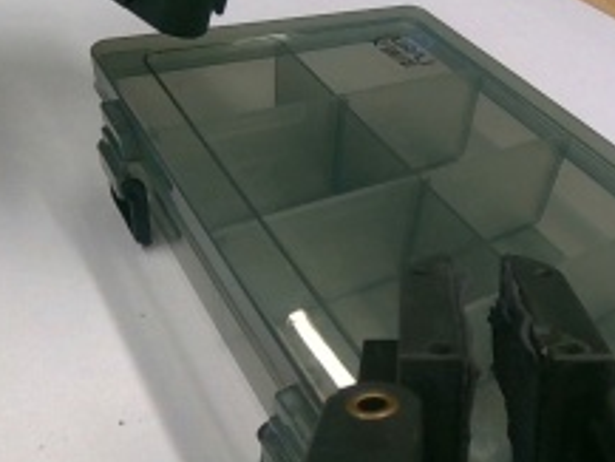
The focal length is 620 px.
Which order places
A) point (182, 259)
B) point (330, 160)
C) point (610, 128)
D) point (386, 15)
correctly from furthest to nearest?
point (610, 128), point (386, 15), point (330, 160), point (182, 259)

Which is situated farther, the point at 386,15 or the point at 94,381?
the point at 386,15

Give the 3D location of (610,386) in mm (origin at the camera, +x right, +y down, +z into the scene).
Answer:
(36, 18, 67)

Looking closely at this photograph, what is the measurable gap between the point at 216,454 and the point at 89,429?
3.3 cm

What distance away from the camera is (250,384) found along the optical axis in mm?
173

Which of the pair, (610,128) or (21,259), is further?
(610,128)

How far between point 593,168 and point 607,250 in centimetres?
4.5

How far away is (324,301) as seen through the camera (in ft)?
0.453

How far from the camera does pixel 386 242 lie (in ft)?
0.627

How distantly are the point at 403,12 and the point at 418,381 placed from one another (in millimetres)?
219

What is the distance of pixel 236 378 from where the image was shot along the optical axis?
178 mm

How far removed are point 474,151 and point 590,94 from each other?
4.43 inches

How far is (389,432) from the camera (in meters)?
0.063

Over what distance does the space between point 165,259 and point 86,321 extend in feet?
0.106

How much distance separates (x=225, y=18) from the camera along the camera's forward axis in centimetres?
35.4

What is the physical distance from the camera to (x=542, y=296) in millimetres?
84

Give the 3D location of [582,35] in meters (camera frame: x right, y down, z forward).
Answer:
(0.176, -0.127, 0.378)

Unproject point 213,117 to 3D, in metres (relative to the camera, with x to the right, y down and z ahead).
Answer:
(-0.029, -0.036, 0.211)

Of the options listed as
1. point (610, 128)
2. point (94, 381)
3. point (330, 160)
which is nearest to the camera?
point (94, 381)

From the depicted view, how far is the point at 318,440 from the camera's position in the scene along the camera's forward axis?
0.063 m

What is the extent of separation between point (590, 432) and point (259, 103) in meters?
0.200

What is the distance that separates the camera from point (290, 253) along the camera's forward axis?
14.9cm

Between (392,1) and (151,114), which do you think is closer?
(151,114)
